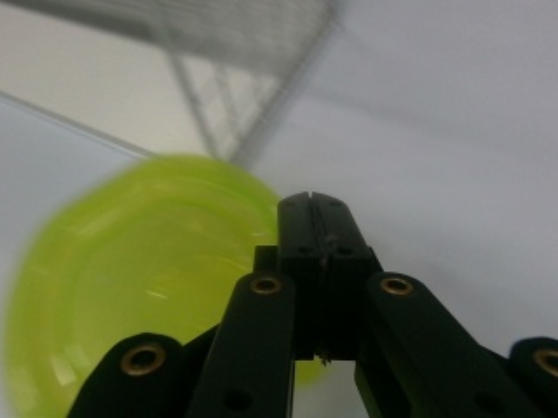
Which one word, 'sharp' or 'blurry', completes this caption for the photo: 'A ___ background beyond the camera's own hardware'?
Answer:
Blurry
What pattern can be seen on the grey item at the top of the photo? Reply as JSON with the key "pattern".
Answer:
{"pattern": "grid"}
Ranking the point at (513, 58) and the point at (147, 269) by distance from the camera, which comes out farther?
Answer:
The more distant is the point at (513, 58).
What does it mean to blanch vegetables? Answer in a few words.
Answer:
Boil briefly, then cool in ice water
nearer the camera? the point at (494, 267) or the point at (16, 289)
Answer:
The closer one is the point at (16, 289).
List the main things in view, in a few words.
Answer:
Black gripper, round yellow-green item, grey wire mesh item
